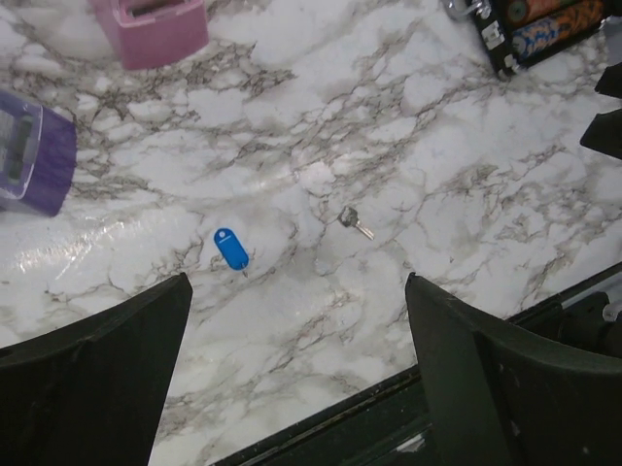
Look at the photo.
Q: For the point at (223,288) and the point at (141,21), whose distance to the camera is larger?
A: the point at (223,288)
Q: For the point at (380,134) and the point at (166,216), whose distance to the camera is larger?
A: the point at (380,134)
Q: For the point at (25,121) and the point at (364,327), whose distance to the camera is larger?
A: the point at (364,327)
